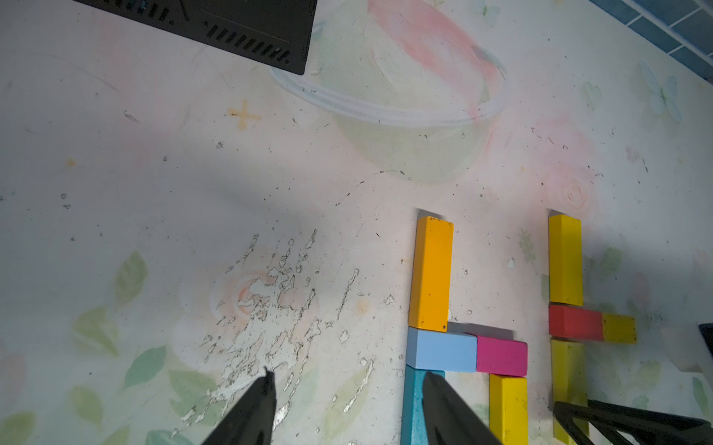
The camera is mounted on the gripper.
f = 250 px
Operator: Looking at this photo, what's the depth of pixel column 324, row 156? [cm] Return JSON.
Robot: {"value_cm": 21.0}
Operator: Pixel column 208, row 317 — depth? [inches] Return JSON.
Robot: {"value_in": 6.7}
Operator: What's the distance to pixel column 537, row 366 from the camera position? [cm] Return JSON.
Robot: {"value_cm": 25.4}
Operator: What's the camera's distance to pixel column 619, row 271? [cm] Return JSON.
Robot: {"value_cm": 31.3}
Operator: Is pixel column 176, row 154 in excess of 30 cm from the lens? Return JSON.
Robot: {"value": false}
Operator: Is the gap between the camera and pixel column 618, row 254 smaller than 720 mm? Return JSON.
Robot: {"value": true}
